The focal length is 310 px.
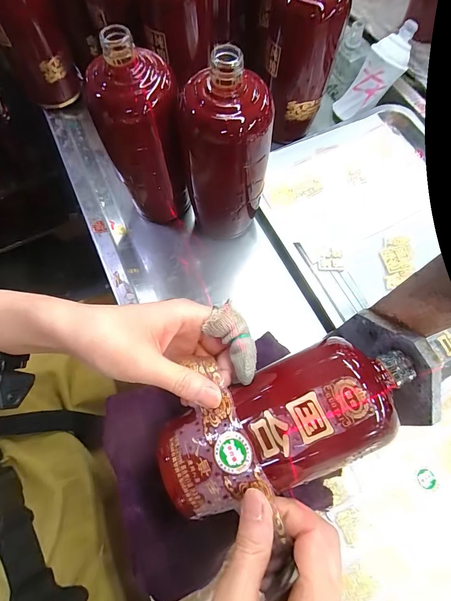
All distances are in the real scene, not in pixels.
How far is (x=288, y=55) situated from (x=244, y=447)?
43.5cm

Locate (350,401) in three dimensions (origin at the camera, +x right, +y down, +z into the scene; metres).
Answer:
(0.077, 0.063, 0.193)

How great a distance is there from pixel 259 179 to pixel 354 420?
230 mm

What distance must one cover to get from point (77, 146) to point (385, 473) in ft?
1.838

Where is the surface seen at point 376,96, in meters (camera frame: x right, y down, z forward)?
(0.213, -0.289, 0.441)

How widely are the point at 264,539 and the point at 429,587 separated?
0.630 ft

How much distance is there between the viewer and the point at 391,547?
0.895ft

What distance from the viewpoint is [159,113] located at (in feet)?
0.907

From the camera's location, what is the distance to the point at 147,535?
24.9 centimetres

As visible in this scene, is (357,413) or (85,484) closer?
(357,413)

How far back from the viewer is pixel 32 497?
30.4cm

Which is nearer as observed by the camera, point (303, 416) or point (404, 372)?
point (303, 416)

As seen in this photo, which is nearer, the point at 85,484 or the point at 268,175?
the point at 85,484

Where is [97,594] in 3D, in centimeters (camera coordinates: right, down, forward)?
(-13.6, 31.1, 32.9)

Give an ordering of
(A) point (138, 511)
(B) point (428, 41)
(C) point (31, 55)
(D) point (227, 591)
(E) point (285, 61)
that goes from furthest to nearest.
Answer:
(B) point (428, 41) → (C) point (31, 55) → (E) point (285, 61) → (A) point (138, 511) → (D) point (227, 591)

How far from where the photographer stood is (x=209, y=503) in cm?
20.9

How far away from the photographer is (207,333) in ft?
0.793

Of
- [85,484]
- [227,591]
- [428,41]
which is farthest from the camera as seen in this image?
[428,41]

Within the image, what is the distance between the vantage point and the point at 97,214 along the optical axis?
0.410m

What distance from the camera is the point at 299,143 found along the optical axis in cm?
42.3

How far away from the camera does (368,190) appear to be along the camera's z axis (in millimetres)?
417

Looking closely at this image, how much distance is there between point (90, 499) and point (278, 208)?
1.297ft

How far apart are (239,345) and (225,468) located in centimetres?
8.2
